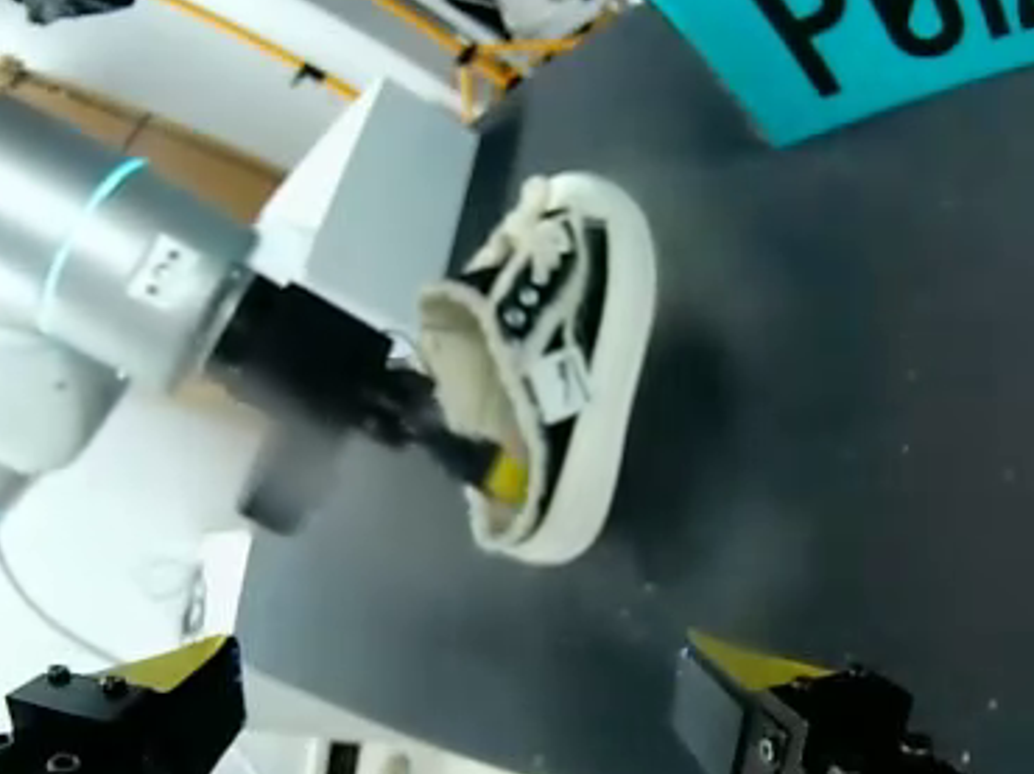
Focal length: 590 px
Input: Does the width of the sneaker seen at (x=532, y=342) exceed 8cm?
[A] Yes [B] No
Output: [A]
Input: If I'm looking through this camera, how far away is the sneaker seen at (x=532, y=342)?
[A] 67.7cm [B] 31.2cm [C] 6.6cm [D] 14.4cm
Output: [B]
